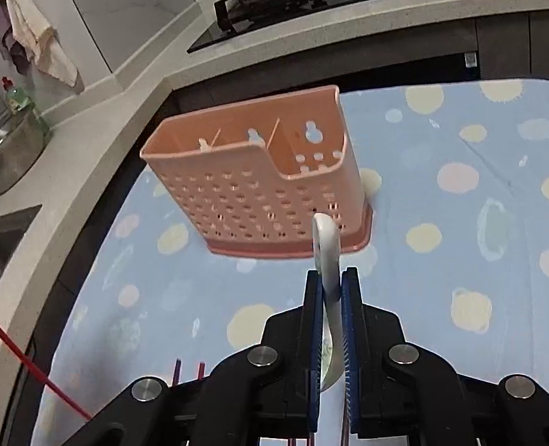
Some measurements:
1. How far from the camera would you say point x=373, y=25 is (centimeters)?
Around 61.5 centimeters.
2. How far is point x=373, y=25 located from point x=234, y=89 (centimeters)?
Around 33.4 centimeters.
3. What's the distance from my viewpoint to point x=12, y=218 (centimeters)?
Around 62.3 centimeters.
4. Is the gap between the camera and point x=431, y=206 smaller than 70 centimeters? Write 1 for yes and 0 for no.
1
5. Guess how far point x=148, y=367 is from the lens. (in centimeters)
Around 35.0 centimeters.
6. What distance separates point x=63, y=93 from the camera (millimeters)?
Around 867 millimeters.
